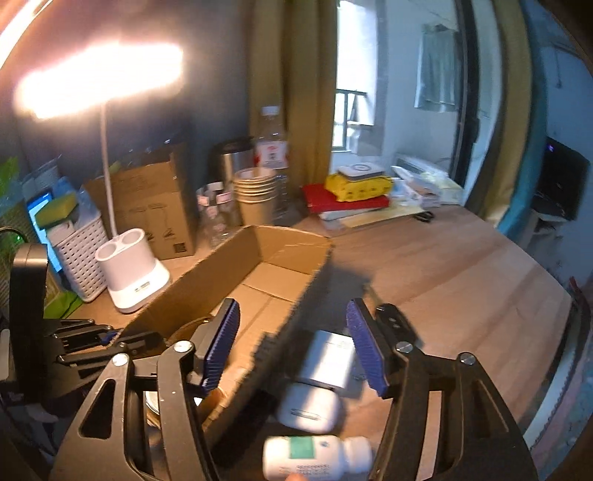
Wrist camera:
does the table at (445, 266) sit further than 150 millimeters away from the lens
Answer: Yes
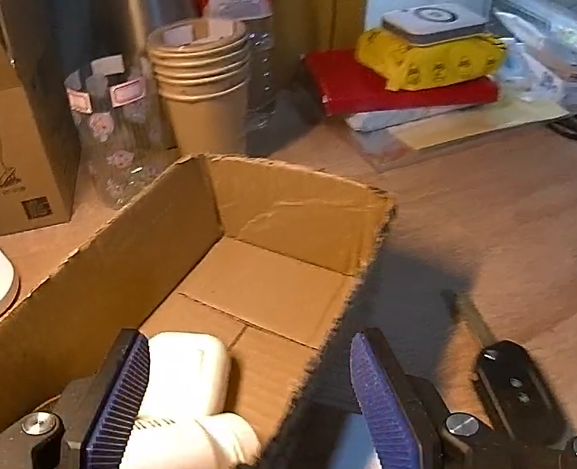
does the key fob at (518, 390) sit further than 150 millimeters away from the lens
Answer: Yes
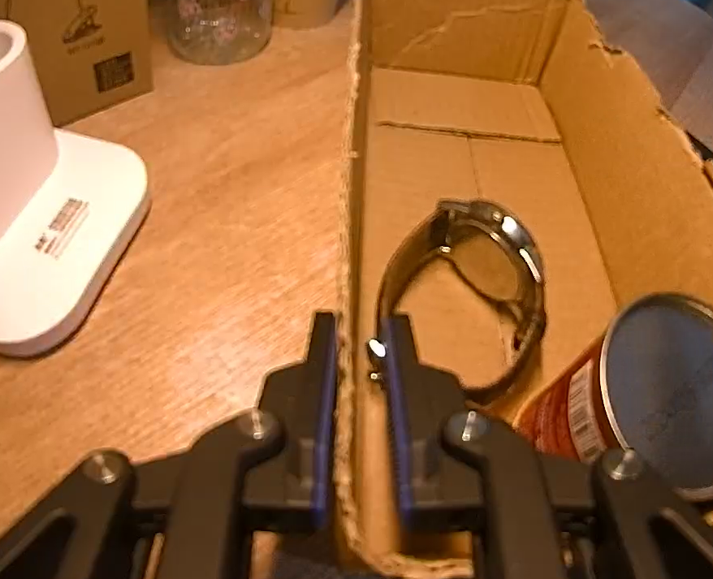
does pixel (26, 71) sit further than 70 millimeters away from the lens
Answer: Yes
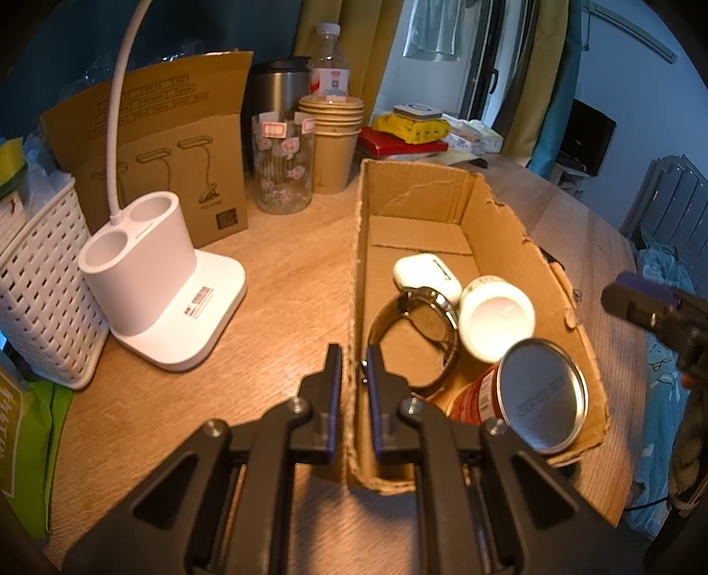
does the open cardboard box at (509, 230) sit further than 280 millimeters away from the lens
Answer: No
